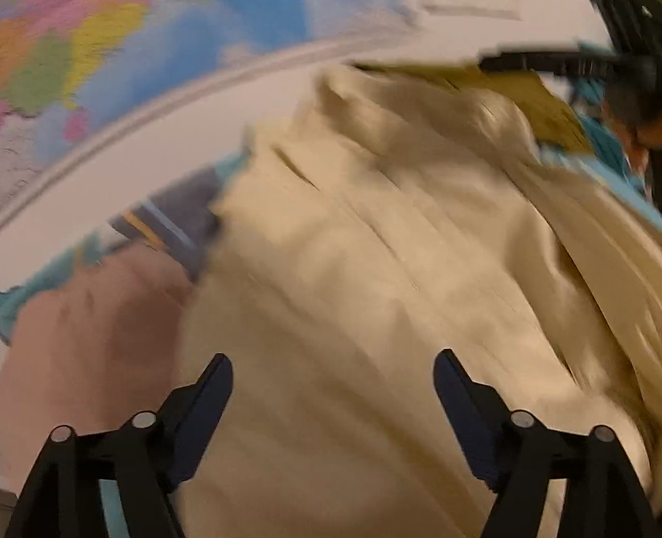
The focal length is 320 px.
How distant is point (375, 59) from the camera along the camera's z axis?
356mm

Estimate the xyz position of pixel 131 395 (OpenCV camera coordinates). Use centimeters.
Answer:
(-13.4, 8.5, 16.8)

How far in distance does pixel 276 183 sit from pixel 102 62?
0.233 metres

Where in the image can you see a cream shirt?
(381, 280)

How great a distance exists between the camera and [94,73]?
7.86 inches

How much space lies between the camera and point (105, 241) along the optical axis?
30.3cm

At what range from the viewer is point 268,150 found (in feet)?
1.048

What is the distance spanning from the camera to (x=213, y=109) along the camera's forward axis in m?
0.307

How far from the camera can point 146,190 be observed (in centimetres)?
31.9

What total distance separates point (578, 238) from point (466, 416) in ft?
0.758

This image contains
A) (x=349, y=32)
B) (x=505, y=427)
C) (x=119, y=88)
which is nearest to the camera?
(x=505, y=427)

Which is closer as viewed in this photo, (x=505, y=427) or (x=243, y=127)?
(x=505, y=427)

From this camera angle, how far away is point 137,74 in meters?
0.230

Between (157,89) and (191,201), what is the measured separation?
140 mm

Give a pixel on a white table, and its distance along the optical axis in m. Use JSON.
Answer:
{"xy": [88, 227], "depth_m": 0.301}

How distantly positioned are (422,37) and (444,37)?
0.049 m

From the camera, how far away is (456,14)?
339 millimetres

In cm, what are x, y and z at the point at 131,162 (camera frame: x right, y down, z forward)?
(-22.7, -12.1, 29.2)

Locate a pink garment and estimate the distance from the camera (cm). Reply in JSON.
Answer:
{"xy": [88, 331], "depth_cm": 19.0}

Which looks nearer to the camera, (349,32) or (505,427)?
(505,427)
